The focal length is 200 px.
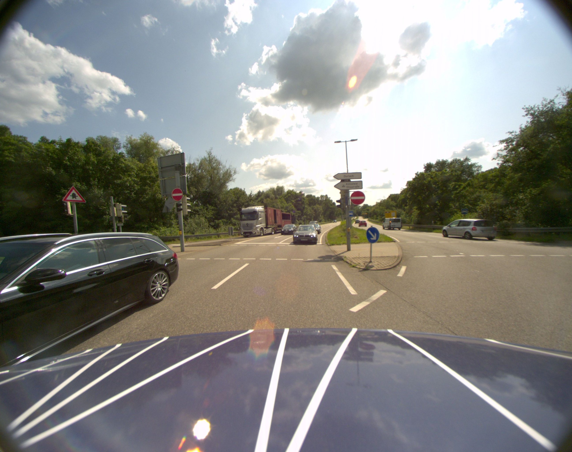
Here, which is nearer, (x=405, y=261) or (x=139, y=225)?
(x=405, y=261)

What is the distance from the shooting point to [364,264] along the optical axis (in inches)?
298

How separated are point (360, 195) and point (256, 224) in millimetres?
16103

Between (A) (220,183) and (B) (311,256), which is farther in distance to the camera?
(A) (220,183)

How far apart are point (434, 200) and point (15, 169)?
154 feet

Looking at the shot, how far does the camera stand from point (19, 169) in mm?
18041

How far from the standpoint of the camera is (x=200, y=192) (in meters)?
40.3

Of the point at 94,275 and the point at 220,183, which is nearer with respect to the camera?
the point at 94,275

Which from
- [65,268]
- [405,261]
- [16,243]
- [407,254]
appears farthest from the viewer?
[16,243]

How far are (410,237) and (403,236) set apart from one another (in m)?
0.55

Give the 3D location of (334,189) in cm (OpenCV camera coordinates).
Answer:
(251, -208, 1067)

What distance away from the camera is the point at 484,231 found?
1386 cm

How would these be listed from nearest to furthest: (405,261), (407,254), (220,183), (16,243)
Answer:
1. (405,261)
2. (407,254)
3. (16,243)
4. (220,183)

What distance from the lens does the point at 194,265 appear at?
8387 mm

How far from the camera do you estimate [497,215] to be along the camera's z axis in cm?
1784

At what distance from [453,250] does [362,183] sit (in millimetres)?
5807

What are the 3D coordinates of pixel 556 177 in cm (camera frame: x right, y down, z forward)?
(2112, -398, 1574)

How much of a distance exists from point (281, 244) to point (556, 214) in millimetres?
20174

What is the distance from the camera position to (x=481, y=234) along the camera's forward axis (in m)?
14.0

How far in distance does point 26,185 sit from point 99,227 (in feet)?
20.6

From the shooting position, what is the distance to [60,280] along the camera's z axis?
294 centimetres

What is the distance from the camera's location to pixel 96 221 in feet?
70.5

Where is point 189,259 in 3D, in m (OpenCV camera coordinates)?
(-4.74, 1.51, 9.78)
